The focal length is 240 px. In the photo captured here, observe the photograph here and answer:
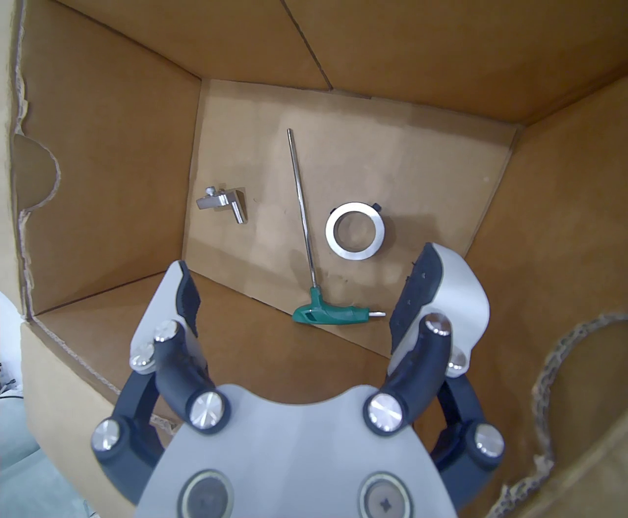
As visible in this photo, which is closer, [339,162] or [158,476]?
[158,476]

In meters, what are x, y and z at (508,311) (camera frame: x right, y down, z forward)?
(0.099, 0.030, 0.110)

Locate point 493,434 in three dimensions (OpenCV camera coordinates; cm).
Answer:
(5.4, 5.3, 6.1)

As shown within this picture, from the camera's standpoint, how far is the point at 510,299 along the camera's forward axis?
0.366 ft

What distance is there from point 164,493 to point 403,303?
95 mm

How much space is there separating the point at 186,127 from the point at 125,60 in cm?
7.2

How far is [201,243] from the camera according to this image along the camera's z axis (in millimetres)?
278

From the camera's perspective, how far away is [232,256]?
0.267 metres

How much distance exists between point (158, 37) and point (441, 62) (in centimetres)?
19.4

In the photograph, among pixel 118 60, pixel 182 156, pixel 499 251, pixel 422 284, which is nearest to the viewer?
pixel 422 284

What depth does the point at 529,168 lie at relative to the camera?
134 millimetres

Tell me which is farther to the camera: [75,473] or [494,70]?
[75,473]

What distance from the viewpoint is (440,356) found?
0.068 meters

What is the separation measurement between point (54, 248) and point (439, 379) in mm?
260

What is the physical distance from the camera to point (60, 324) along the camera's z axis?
162 mm

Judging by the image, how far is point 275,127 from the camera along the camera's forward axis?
0.719 ft

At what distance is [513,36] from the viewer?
82 millimetres

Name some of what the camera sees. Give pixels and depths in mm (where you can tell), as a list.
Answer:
- box (98, 146): 176 mm
- ring (330, 232)
- key (328, 314): 227 mm
- bracket (223, 200): 229 mm
